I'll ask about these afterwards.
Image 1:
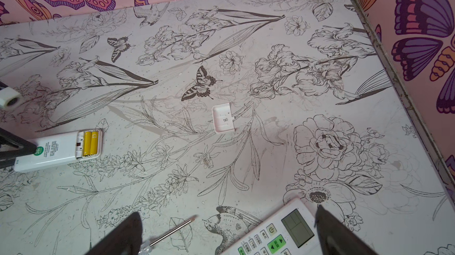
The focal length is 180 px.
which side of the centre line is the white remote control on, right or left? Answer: left
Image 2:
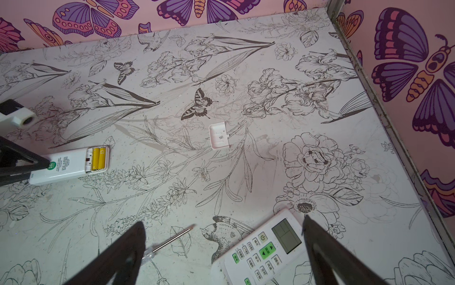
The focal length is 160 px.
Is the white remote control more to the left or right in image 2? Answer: left
